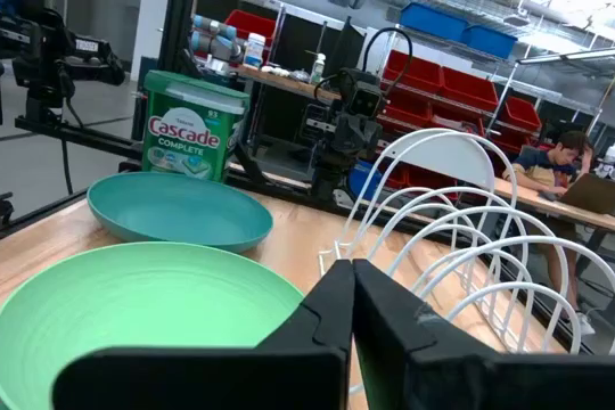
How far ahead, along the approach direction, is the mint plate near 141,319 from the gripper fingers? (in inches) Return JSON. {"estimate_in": 7.4}
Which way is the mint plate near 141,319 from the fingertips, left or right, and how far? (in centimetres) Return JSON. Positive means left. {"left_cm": 17.2}
